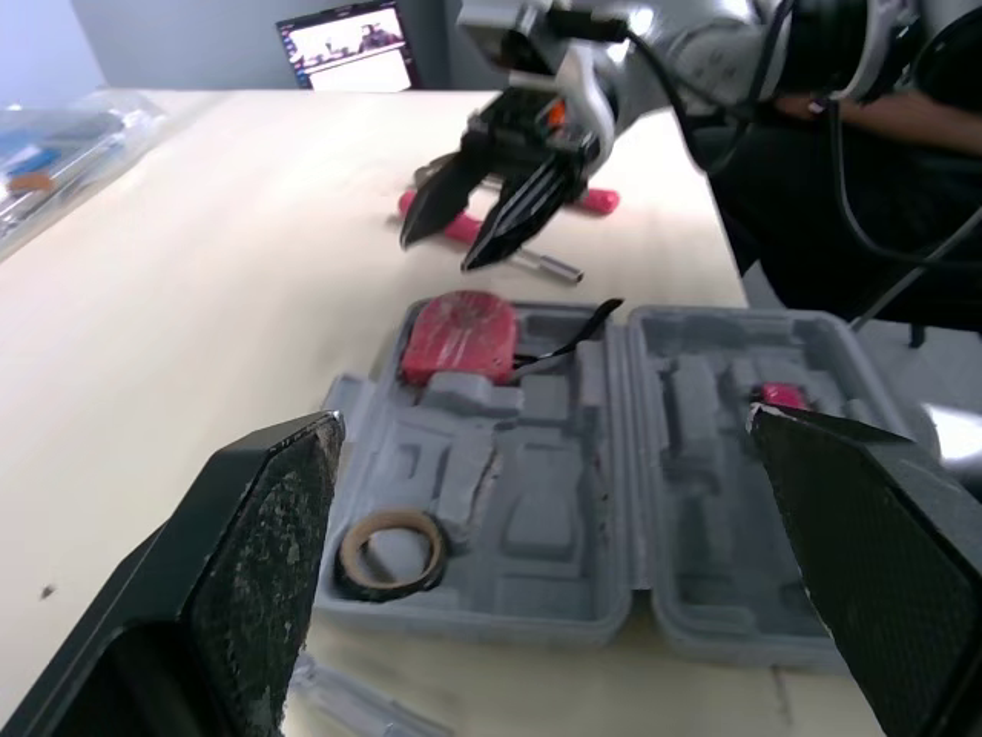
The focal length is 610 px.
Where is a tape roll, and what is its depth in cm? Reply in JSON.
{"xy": [356, 584], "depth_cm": 22.0}
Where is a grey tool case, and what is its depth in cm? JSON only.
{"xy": [585, 484], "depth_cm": 25.4}
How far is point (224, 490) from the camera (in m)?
0.067
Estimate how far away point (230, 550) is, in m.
0.061
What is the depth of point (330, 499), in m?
0.096
